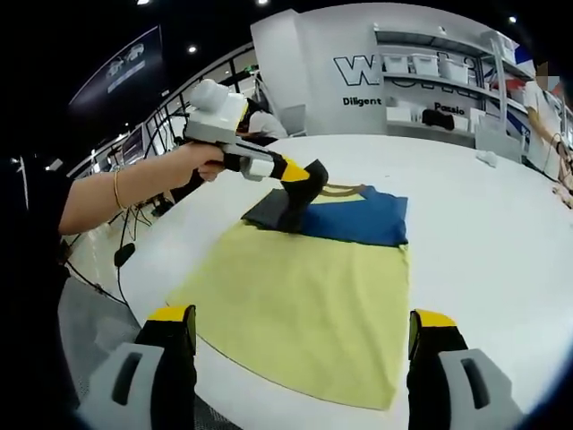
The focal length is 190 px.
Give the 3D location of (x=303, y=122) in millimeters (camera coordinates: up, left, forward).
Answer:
(1235, -73, 2050)

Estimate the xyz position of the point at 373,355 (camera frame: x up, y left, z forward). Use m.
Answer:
(-0.141, -0.083, 0.155)

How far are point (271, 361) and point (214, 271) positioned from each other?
192 mm

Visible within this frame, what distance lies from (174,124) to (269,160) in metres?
5.616

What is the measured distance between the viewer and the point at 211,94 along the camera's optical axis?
154 mm

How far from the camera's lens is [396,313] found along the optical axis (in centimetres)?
18.9

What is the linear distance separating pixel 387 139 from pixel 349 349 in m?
0.946

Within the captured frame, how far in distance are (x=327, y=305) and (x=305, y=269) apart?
72mm

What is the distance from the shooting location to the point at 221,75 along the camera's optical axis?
2.769 m

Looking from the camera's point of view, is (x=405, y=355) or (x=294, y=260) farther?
(x=294, y=260)

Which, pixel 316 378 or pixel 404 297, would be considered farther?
pixel 404 297

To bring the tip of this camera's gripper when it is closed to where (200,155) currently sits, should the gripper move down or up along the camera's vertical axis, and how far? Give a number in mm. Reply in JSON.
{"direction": "up", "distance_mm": 138}

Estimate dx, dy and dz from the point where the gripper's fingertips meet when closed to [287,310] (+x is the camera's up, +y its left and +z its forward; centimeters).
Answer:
(-5.6, 2.3, 9.9)

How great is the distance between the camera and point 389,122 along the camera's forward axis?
1.597 meters

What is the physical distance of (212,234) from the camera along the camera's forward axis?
0.404 metres

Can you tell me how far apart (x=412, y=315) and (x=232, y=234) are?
367 millimetres

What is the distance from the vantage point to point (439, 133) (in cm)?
165.6

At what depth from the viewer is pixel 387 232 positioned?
0.293 meters

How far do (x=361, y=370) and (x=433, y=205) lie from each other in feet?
1.174

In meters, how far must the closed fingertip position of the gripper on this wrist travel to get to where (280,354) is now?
0.110

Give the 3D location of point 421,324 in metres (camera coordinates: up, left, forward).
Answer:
(-0.052, -0.064, 0.072)

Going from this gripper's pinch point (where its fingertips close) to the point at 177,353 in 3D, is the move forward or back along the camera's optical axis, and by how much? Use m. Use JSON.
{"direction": "back", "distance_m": 0.074}

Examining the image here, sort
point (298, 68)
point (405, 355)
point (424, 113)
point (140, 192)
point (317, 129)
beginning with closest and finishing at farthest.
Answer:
point (405, 355), point (140, 192), point (424, 113), point (298, 68), point (317, 129)

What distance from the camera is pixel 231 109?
17.7cm

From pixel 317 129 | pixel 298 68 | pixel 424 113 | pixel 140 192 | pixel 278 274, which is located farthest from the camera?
pixel 317 129

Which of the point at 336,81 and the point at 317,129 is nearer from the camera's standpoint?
the point at 336,81

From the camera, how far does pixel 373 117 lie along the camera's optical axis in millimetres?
2113
